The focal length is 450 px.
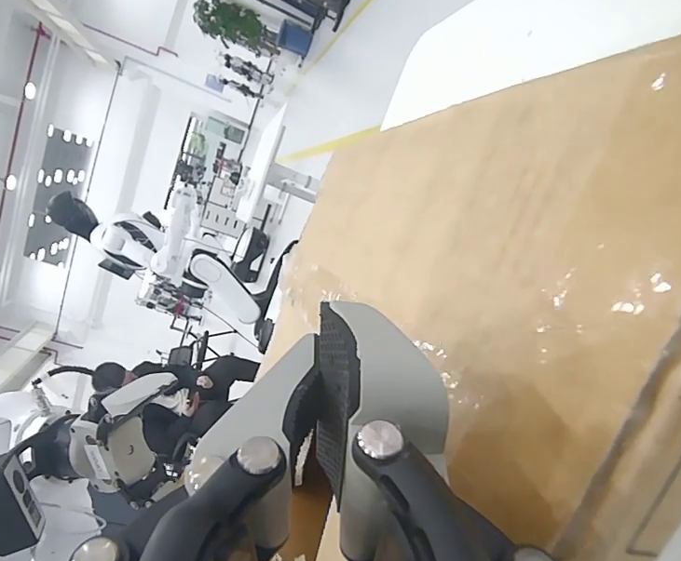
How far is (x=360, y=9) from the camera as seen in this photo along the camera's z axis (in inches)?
158.93

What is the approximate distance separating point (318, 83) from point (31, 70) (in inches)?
184.82

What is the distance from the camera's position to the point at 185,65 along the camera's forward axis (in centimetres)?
684.7

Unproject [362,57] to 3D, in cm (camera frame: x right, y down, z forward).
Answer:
(13.5, -163.5, 349.7)

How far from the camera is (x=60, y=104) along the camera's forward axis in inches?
262.70

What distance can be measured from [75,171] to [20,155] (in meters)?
0.769

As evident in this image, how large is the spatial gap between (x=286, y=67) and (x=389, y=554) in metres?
7.154

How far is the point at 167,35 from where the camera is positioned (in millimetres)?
6694

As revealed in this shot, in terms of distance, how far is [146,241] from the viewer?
2028mm

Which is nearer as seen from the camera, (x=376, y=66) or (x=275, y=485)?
(x=275, y=485)

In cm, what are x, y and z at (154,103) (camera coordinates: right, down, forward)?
(-285.5, -263.0, 690.7)

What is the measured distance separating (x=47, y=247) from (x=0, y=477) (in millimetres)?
7872

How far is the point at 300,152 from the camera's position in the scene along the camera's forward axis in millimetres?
4527

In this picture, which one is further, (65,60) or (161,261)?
(65,60)

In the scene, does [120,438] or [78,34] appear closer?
[120,438]

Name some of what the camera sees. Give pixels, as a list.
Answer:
- box (567,217)

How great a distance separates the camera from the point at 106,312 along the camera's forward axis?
643.2cm

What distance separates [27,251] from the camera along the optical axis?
6741 mm
